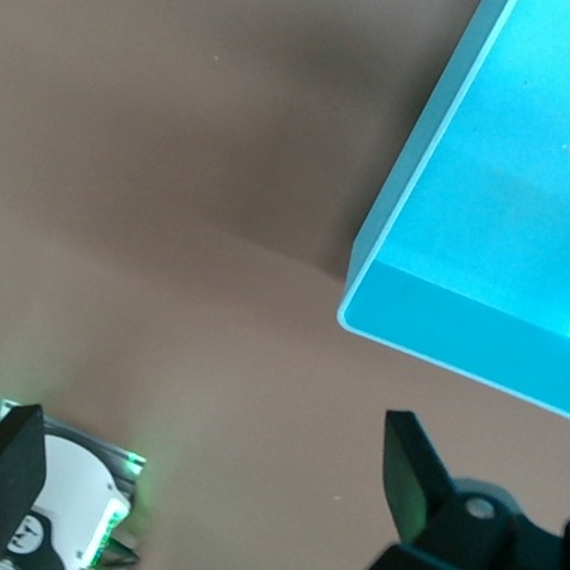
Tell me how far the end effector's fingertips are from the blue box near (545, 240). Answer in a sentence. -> From the fingertips, the distance to the blue box near (545, 240) comes to 39.5 centimetres.
